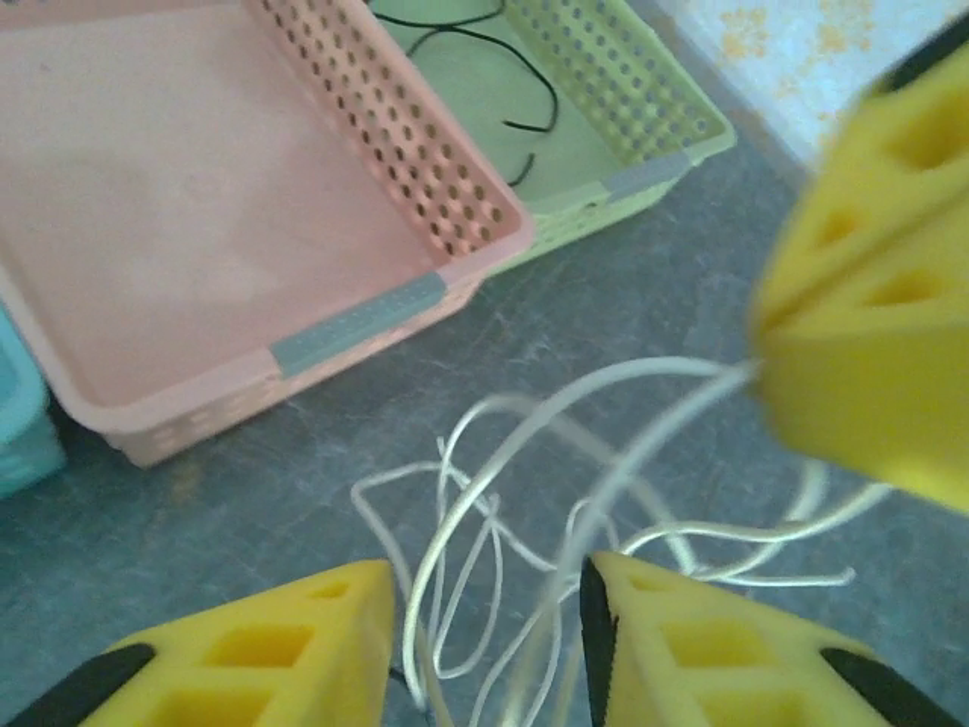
I need the pink basket at [214, 249] at the green basket at [638, 121]. Do I move it left or right in the picture?
right
Okay, so there's the green basket at [638, 121]. Is the blue basket at [32, 455] farther from the camera than that, or closer?
closer
In the camera image, is the pink basket at [214, 249] up or down from the blue basket at [32, 455]?
up
If we drive the gripper forward 46 cm, do the fingertips stop short of the point where they'd be even with the pink basket at [214, 249]?
no
